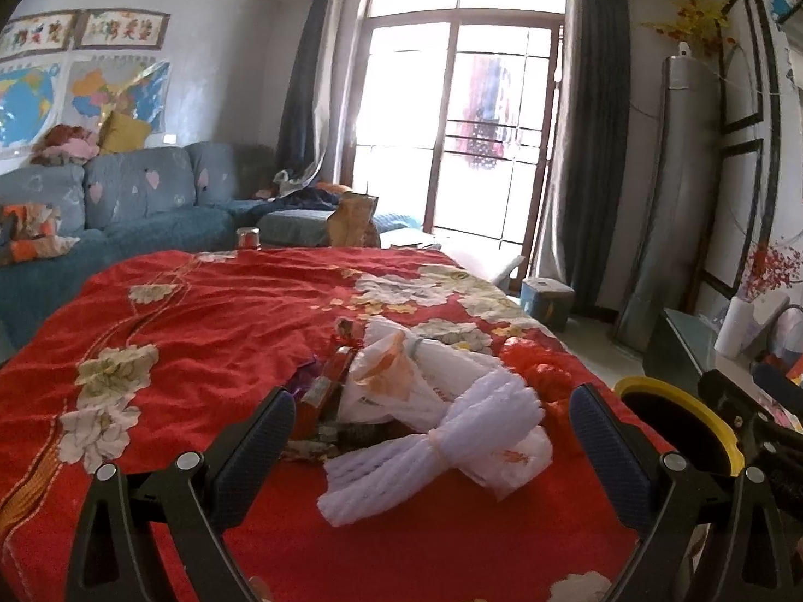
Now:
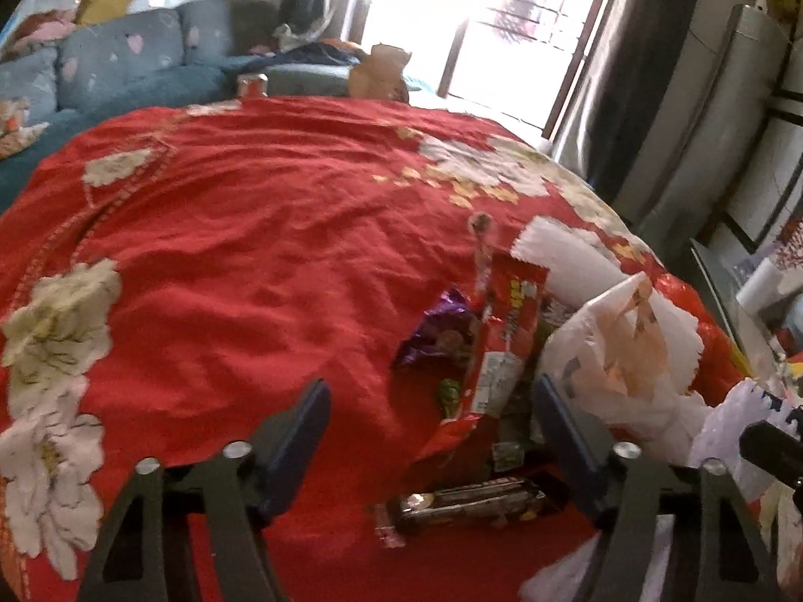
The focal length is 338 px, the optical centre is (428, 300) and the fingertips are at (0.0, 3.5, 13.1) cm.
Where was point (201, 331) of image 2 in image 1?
[199, 378]
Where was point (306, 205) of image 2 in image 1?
[264, 324]
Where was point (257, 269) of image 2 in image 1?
[231, 354]
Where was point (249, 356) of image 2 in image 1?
[220, 388]
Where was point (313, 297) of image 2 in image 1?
[256, 367]
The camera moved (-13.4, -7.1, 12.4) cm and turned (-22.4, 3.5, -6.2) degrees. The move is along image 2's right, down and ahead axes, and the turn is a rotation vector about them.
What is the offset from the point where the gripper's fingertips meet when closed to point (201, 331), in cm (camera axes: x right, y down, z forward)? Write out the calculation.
Match in image 1: (199, 378)
Lens distortion: too large to triangulate
Depth ≈ 14.1 cm
Right of the camera ≈ -11.4 cm
Down from the camera ≈ 1.6 cm
From the fingertips = (right, down, depth) - fingertips = (-11.4, 1.6, 14.1) - (0.0, 3.5, 13.1) = (-11.4, -1.9, 1.0) cm
If I closed now, would that point be between the fingertips? no
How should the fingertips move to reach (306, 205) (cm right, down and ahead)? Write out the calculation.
Match in image 1: (264, 324)
Lens distortion: too large to triangulate
Depth ≈ 22.9 cm
Right of the camera ≈ -8.9 cm
Down from the camera ≈ -6.9 cm
From the fingertips = (right, down, depth) - fingertips = (-8.9, -6.9, 22.9) - (0.0, 3.5, 13.1) = (-8.9, -10.4, 9.8) cm
If I closed now, would that point be between the fingertips? no
